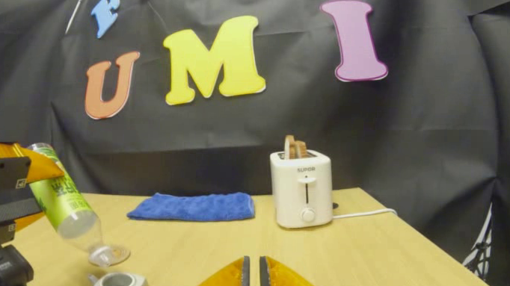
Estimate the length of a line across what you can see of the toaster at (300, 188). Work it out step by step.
True size: about 12.5 cm
Edge pixels: (272, 190), (331, 187)
Size in the image = sqrt((331 - 272)^2 + (190 - 187)^2) = 59 px
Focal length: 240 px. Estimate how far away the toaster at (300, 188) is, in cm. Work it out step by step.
Distance from the camera = focal length * true size / size in the image = 240 * 12.5 / 59 = 50.8 cm
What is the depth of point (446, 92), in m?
0.523
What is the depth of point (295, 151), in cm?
57.1
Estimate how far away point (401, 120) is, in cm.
59.7
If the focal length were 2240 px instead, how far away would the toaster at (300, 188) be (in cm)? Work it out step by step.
Distance from the camera = focal length * true size / size in the image = 2240 * 12.5 / 59 = 474.6 cm
